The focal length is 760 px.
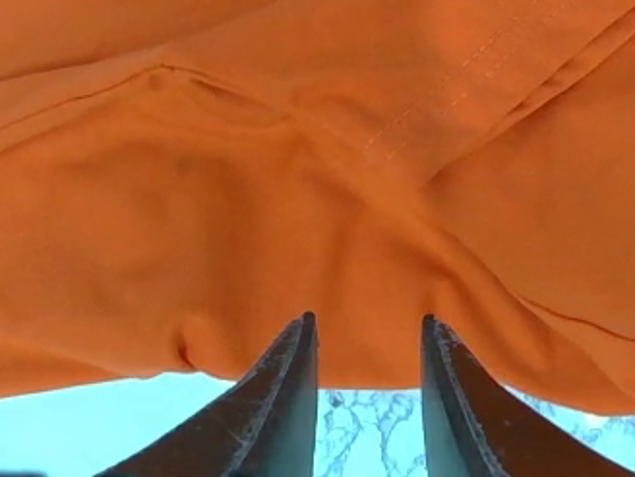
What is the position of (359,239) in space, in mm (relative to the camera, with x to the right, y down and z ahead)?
(13, 0, 238)

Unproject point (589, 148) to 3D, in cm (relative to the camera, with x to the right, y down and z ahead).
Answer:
(8.1, -2.7, 22.0)

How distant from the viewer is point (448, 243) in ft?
0.744

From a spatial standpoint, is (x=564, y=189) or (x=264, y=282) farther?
(x=264, y=282)

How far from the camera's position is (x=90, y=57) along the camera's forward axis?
0.257 meters

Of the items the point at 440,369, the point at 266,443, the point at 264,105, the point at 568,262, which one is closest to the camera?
the point at 266,443

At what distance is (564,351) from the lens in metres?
0.222

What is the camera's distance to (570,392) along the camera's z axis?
0.224 metres

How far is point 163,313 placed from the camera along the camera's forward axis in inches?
9.48

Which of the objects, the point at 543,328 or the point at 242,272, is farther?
the point at 242,272

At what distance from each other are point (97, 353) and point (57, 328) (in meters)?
0.017

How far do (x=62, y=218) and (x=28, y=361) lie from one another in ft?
0.161

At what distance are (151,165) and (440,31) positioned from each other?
0.335 feet

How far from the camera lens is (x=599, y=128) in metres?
0.219

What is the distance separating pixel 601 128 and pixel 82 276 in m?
0.170

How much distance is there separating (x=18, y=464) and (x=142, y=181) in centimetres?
11.2

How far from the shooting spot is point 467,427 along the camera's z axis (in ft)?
0.299

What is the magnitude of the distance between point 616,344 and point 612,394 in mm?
18

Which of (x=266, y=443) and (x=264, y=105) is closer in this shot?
(x=266, y=443)

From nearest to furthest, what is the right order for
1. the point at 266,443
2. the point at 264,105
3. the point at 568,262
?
the point at 266,443
the point at 568,262
the point at 264,105

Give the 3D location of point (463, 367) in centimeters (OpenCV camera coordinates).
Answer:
(2.3, 2.0, 11.5)

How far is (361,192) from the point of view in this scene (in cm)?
23.7

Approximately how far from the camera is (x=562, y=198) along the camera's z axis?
0.724 ft
